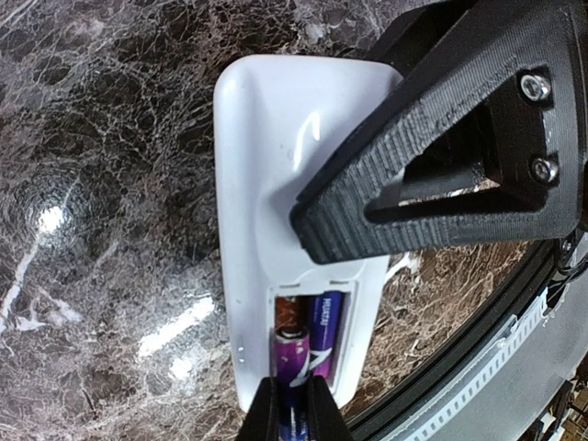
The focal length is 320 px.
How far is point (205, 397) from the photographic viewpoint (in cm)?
16.7

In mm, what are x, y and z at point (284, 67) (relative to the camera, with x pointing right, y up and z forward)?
(0, 34, 64)

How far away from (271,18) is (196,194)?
0.095m

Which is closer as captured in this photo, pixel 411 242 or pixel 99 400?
pixel 411 242

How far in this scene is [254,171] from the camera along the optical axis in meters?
0.069

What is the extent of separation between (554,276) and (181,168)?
1.360 feet

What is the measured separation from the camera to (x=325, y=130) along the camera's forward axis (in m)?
0.067

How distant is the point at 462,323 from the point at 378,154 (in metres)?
0.236

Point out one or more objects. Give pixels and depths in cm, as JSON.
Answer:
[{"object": "white remote control", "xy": [266, 165], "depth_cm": 6.8}]

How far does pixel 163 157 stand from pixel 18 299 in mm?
111

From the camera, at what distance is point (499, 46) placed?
0.046 m

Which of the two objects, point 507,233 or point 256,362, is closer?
point 507,233

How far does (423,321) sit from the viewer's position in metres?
0.210

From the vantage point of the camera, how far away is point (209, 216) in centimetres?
14.7

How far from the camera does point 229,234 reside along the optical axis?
0.255ft

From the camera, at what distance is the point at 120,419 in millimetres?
152

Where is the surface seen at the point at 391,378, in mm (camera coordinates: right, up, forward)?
(82, -121, 214)
